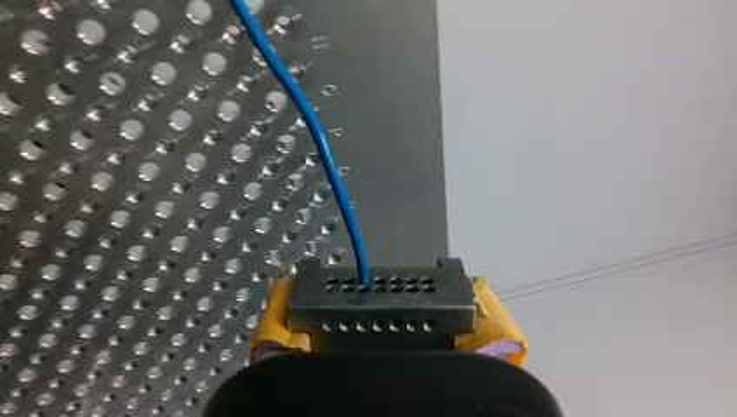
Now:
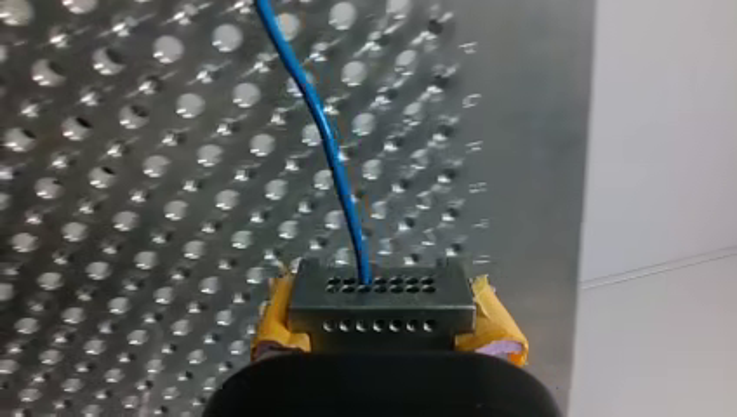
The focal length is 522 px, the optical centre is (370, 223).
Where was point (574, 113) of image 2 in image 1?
[429, 179]
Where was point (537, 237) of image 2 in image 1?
hidden
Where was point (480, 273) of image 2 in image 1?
hidden
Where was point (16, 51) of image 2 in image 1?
out of view
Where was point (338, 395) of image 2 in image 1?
on the gripper
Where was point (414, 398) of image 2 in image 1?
on the gripper
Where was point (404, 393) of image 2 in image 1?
on the gripper
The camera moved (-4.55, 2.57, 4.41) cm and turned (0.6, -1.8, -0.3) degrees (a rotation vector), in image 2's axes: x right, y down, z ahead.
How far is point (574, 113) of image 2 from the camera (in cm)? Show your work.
In image 1: (429, 179)
Lens distortion: small
Without the rotation = (429, 179) rotated by (-0.6, 1.8, 0.3) degrees = (446, 185)
Parallax in x = 446 - 574 = -128 px
Pixels from centre = 446 - 370 = 76 px
Depth = (focal length * move right - pixels from centre * move ahead) / parallax = (522 * (-4.55) - 76 * 4.41) / (-128) = (-2375.1 - 335.16) / (-128) = -2710.26 / (-128) = 21.2 cm
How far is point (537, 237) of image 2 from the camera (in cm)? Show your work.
In image 1: hidden, so can't triangulate
Depth ≈ 24.6 cm
